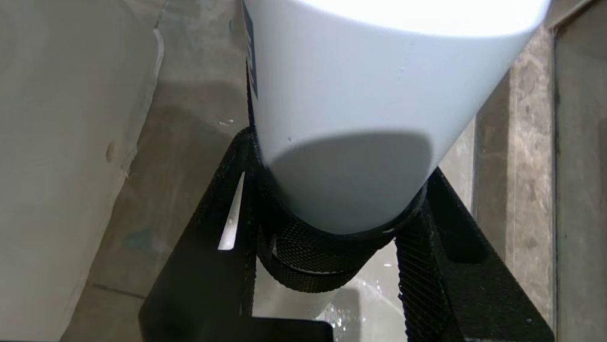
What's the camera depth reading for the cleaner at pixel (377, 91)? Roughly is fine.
0.05 meters
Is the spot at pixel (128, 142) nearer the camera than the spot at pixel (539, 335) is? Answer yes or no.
No
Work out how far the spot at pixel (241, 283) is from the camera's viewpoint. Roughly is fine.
0.08 meters
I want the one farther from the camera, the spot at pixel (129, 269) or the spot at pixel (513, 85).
The spot at pixel (513, 85)
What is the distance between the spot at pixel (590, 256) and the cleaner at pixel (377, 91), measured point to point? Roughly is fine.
0.35 meters
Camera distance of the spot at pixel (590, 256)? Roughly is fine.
0.31 meters
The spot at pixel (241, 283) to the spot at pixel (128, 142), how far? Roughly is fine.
0.27 meters
